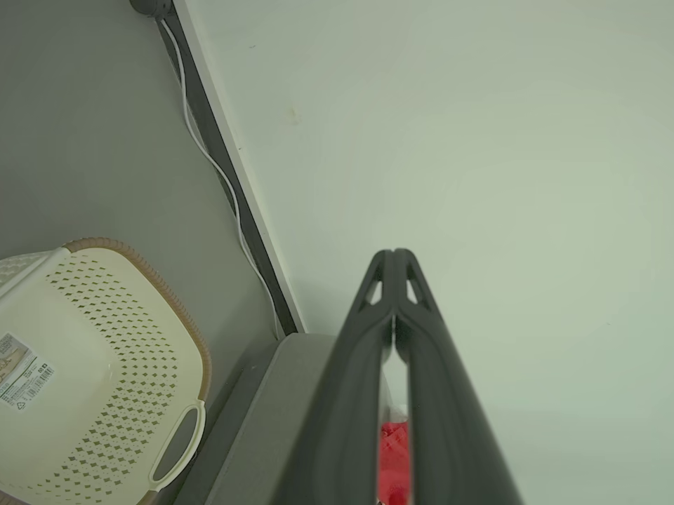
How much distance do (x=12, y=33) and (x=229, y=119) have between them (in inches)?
11.79

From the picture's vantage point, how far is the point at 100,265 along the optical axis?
0.40 metres

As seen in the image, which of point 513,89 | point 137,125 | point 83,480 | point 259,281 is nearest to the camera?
point 83,480

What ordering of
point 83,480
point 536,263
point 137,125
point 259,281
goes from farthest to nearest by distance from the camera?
1. point 259,281
2. point 536,263
3. point 137,125
4. point 83,480

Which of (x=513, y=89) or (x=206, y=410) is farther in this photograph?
(x=206, y=410)

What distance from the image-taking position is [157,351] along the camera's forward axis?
0.49m

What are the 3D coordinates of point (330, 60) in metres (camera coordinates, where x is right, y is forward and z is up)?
(-0.010, 0.528, 0.301)

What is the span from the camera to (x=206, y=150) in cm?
68.3

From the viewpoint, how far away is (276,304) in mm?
919

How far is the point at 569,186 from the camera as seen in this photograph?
0.54m

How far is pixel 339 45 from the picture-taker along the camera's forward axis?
0.51 meters

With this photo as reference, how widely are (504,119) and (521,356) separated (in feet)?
1.99

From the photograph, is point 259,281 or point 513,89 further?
point 259,281

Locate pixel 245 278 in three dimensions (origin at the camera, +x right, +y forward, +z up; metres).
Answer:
(-0.207, 0.818, -0.060)

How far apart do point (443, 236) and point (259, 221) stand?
39.7 centimetres

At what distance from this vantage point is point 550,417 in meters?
0.94

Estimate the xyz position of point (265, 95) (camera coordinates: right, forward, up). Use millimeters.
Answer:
(-122, 593, 270)

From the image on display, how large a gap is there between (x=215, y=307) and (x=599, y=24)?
2.616 ft

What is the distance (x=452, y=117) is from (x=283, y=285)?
557mm

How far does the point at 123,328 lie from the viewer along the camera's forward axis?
0.48m

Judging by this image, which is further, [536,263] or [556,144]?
[536,263]

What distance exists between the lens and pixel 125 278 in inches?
16.43

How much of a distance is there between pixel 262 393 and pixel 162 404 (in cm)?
20.1
